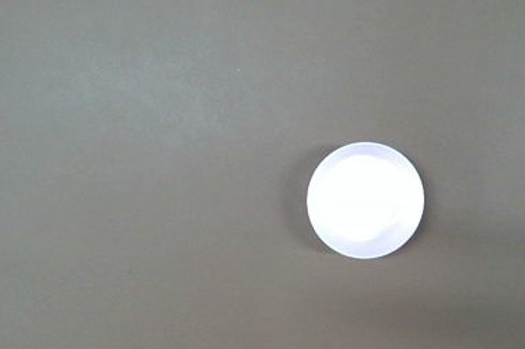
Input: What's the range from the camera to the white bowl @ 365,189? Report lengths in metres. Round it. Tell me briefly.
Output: About 0.57 meters from the camera.
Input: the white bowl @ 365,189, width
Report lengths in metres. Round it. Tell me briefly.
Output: Roughly 0.12 meters.
